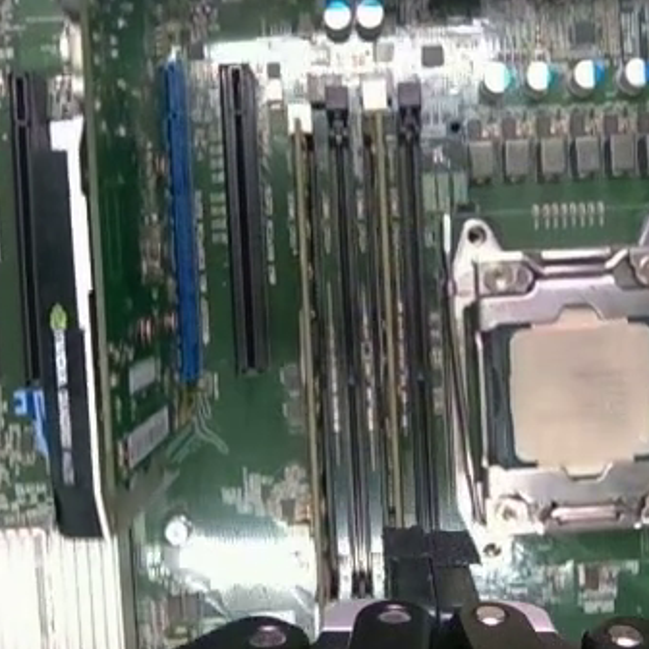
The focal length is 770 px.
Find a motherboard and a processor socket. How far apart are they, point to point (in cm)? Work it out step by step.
Motherboard: at (211, 257), depth ≈ 22.7 cm
Processor socket: at (584, 431), depth ≈ 22.3 cm
Difference in the image plane ≈ 12.1 cm
Depth difference = 22.7 - 22.3 = 0.4 cm
Straight-line distance = sqrt(difference in the image plane^2 + depth difference^2) = sqrt(12.1^2 + 0.4^2) = 12.1 cm
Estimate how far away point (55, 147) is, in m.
0.159
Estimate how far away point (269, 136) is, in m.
0.226
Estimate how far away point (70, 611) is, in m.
0.218
